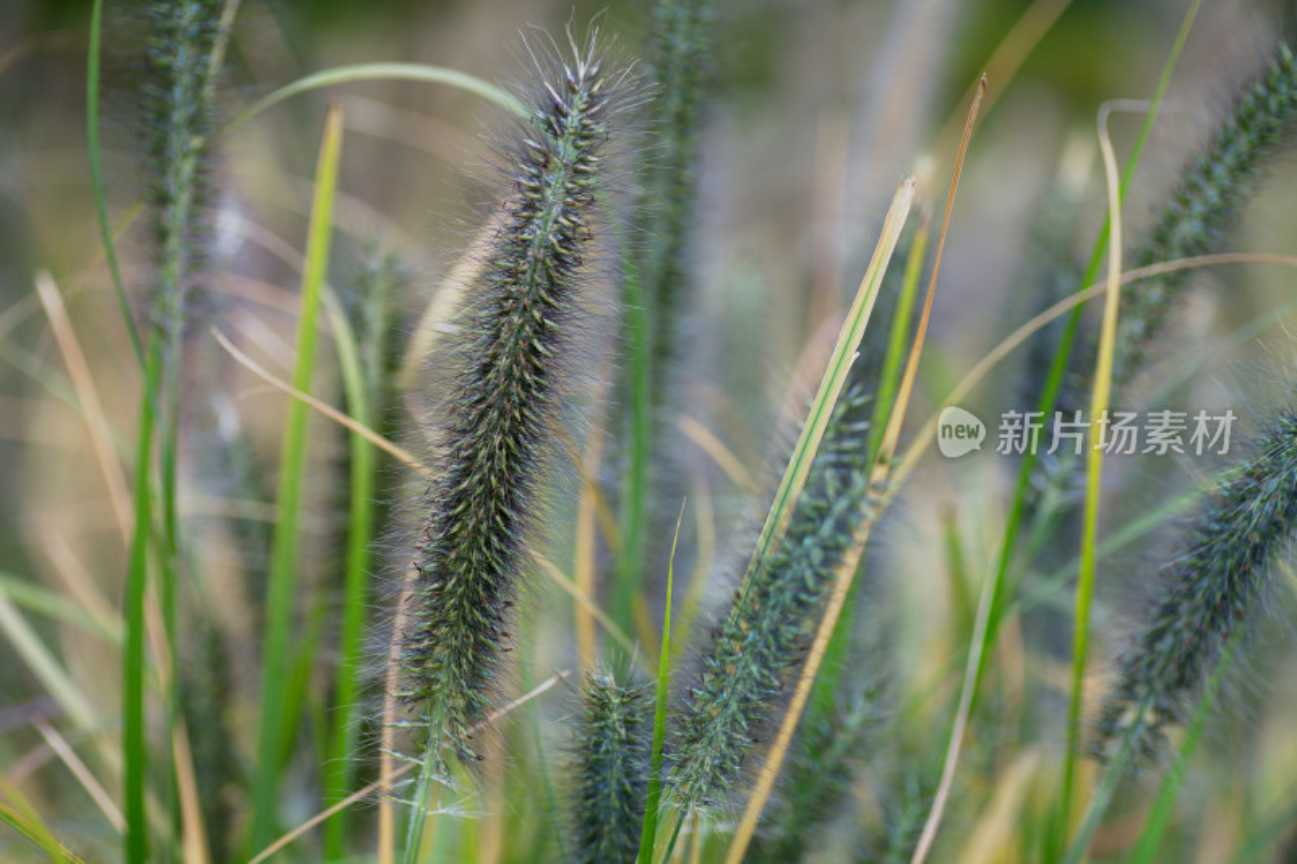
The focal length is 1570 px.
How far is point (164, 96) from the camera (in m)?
0.31
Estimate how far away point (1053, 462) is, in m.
0.35
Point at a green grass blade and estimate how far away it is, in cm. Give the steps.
Location: (289, 496)
Opposite edges: (256, 846), (334, 107)
Size in the image = √((334 − 256)² + (846 − 107)²) = 743 px
Physical size ≈ 15.0 cm
Distance from the camera = focal length × physical size / size in the image = 1570 × 15.0 / 743 = 31.7 cm
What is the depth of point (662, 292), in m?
0.37
